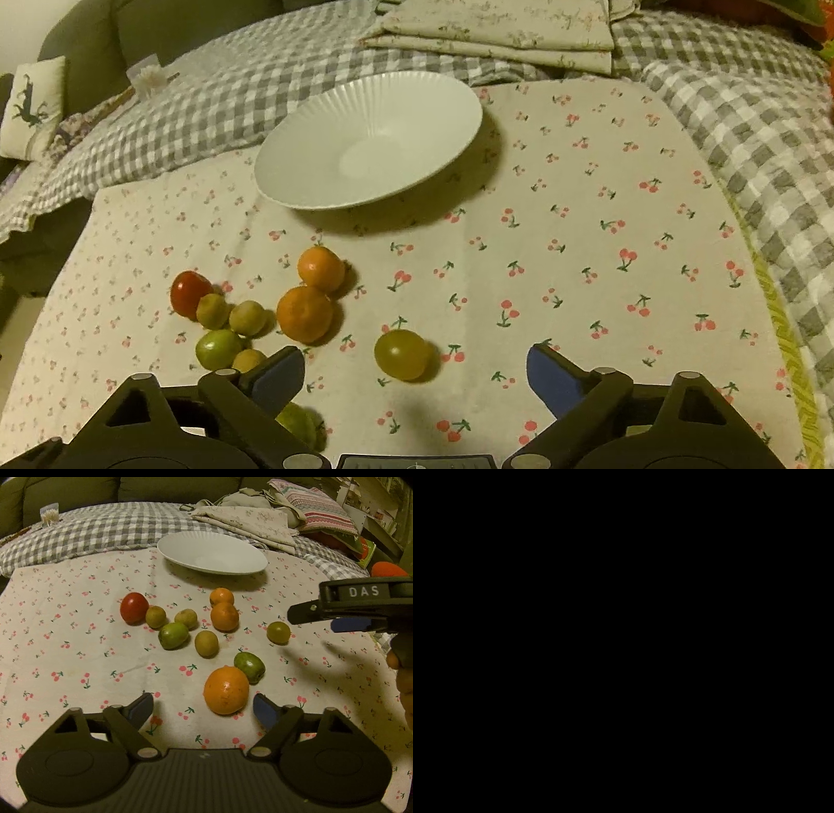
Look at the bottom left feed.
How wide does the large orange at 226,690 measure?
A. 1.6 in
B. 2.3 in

A

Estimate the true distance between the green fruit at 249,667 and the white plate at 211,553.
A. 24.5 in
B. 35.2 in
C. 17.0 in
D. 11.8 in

D

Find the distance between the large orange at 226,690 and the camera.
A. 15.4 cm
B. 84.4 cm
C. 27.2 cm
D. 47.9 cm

A

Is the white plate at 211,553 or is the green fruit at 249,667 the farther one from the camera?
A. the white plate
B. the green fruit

A

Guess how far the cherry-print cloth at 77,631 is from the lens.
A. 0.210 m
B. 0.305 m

A

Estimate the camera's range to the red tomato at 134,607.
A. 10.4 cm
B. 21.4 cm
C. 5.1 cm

B

